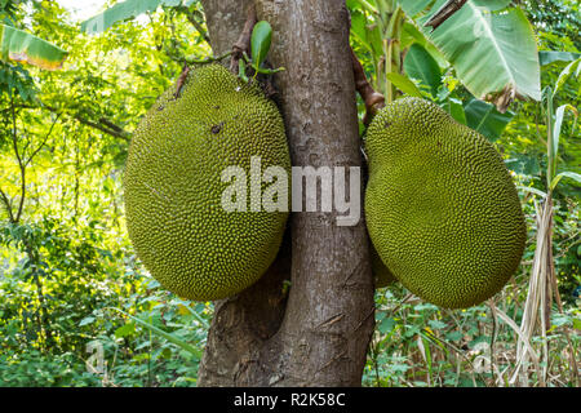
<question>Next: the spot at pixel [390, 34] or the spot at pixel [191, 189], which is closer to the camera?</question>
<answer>The spot at pixel [191, 189] is closest.</answer>
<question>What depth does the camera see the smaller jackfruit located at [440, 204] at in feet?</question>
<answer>It's roughly 4.3 feet from the lens.</answer>
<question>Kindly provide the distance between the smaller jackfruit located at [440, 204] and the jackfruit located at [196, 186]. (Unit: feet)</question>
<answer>Somewhere around 1.4 feet.</answer>
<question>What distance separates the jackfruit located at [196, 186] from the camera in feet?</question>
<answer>I'd say 4.1 feet.</answer>
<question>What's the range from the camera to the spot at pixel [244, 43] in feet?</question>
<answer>Its depth is about 4.5 feet.</answer>
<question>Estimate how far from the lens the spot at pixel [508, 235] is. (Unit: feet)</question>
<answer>It's about 4.3 feet away.</answer>
